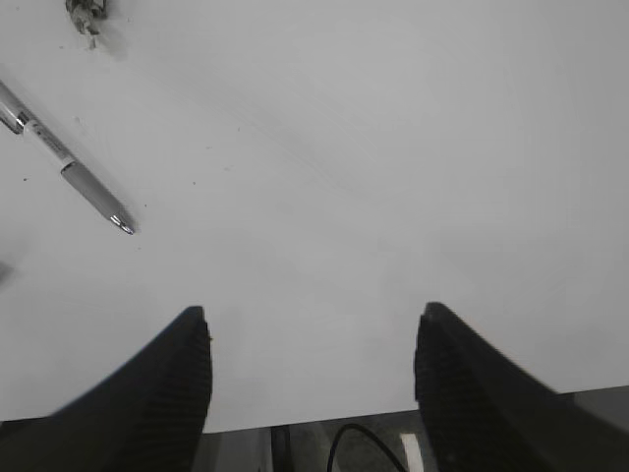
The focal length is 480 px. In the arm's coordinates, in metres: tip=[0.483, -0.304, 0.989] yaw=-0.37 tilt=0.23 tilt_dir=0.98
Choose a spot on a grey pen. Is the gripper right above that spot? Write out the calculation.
Grey pen: pixel (16, 115)
Going straight down, the gripper lands at: (290, 194)
Gap right in the image ≈ -0.163 m
Gap up in the image ≈ 0.050 m
Image right, in the arm's axes = (cos(yaw), sin(yaw)) = (cos(-0.37), sin(-0.37)) = (0.932, -0.362)
Image up, in the arm's axes = (-sin(yaw), cos(yaw)) = (0.362, 0.932)
Move = gap right * image right + gap up * image up = -0.163 * (0.932, -0.362) + 0.050 * (0.362, 0.932) = (-0.134, 0.106) m
Target = tip + move = (0.483, -0.304) + (-0.134, 0.106) = (0.349, -0.198) m
Distance to move = sqrt((-0.134)^2 + 0.106^2) = 0.171 m
Lined up (within 0.02 m)? 0.171 >= 0.02, so no
